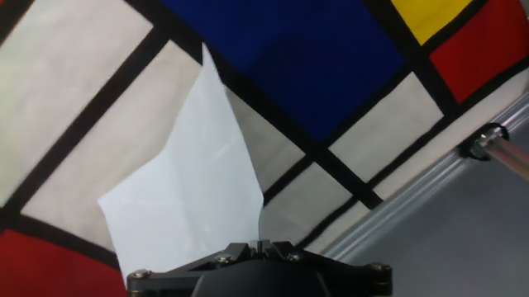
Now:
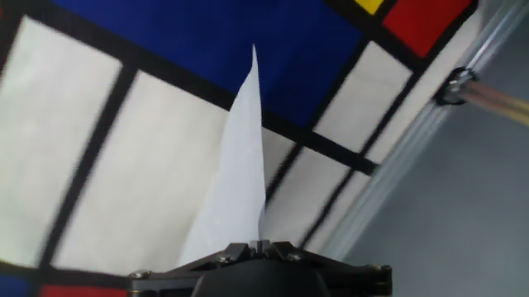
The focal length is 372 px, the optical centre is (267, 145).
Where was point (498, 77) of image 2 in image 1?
[523, 147]
